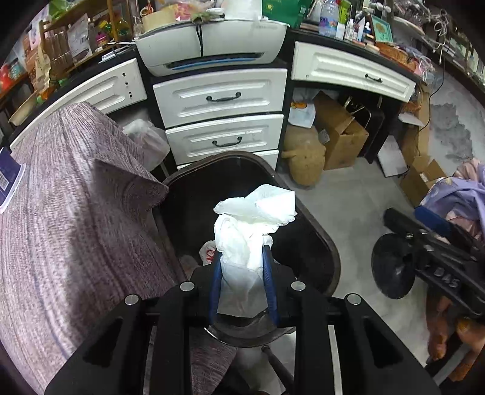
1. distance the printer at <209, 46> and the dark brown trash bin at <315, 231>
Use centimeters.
about 49.3 centimeters
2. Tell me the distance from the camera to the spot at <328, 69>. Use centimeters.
about 48.2 centimeters
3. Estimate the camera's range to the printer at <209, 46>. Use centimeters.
about 34.5 centimeters
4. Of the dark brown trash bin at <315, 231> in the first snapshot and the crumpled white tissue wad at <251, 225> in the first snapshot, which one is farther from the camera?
the dark brown trash bin
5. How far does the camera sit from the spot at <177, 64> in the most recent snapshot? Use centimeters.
about 39.1 centimeters
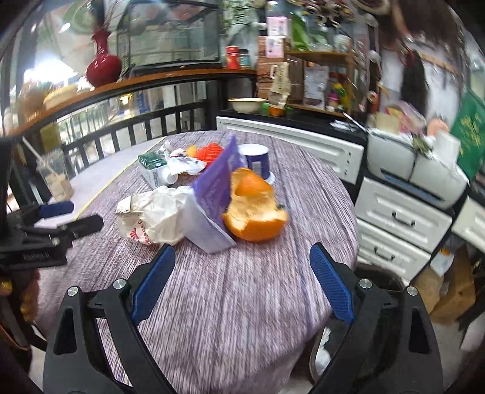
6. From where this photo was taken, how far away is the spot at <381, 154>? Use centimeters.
about 47.6 centimeters
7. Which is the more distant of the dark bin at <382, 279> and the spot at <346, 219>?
the dark bin at <382, 279>
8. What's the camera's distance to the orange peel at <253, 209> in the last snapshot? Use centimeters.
about 22.5 centimeters
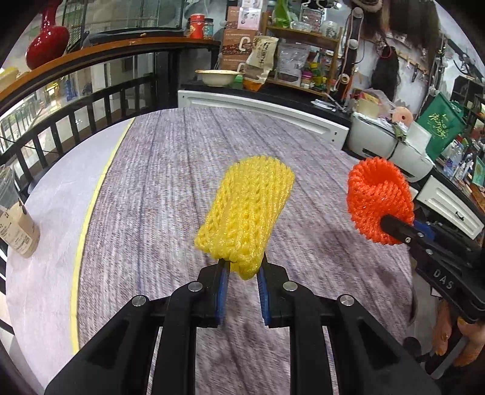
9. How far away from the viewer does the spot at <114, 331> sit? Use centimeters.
about 4.5 centimeters
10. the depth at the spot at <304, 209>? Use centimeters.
about 25.7 centimeters
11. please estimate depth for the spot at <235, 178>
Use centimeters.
about 12.8 centimeters
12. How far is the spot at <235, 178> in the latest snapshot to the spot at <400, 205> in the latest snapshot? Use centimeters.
about 15.2 centimeters
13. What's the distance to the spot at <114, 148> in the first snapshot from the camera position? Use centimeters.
about 15.6 centimeters
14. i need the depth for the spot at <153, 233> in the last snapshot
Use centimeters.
about 20.1 centimeters
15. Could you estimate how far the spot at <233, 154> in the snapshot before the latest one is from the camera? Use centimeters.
about 25.7 centimeters
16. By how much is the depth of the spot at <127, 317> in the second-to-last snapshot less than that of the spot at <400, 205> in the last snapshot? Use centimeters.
7.7 centimeters
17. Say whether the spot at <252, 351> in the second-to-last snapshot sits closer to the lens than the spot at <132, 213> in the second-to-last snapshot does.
yep
